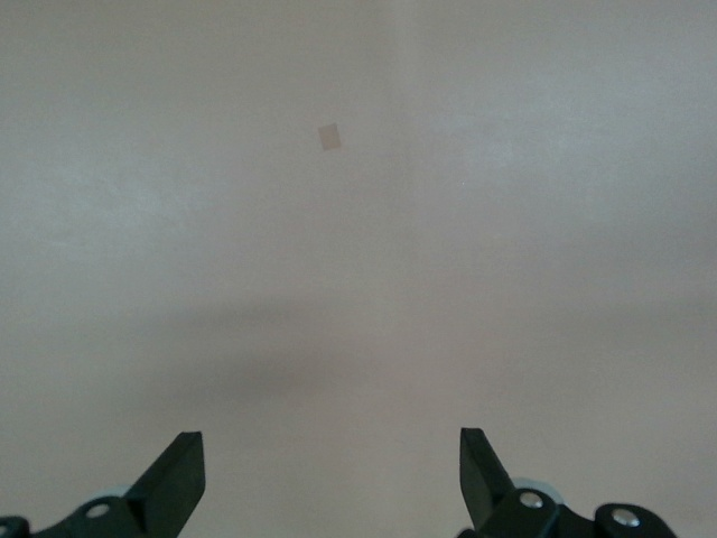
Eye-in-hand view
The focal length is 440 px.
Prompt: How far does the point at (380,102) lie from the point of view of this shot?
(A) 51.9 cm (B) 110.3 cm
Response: (A) 51.9 cm

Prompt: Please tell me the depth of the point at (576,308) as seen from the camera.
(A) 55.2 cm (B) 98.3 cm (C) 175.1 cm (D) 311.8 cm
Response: (A) 55.2 cm

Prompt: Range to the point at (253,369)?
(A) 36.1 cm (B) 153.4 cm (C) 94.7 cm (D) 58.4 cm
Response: (D) 58.4 cm

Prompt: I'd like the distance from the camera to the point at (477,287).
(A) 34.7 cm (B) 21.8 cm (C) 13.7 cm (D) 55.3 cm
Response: (D) 55.3 cm

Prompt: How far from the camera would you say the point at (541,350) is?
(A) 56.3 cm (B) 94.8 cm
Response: (A) 56.3 cm

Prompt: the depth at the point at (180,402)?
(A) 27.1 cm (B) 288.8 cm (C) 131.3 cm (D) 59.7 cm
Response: (D) 59.7 cm

